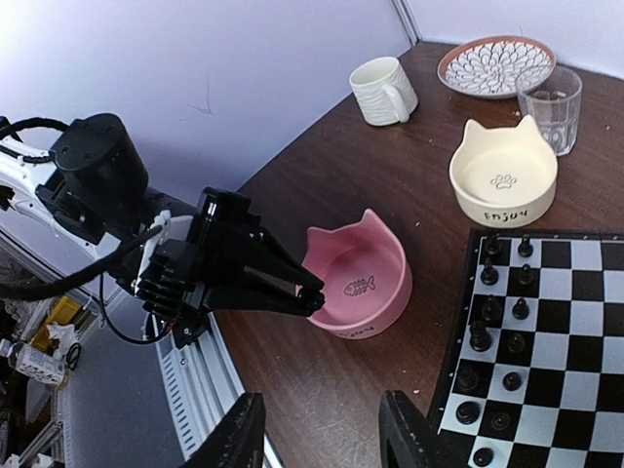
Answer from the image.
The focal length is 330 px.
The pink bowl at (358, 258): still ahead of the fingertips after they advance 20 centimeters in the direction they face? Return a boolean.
true
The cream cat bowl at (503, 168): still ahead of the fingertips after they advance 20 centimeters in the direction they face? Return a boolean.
true
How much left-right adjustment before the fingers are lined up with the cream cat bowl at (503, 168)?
223 millimeters to the right
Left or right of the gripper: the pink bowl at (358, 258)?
right
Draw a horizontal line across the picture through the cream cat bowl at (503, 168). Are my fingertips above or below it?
below
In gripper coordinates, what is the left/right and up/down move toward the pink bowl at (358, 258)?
46 millimeters to the right, 97 millimeters down
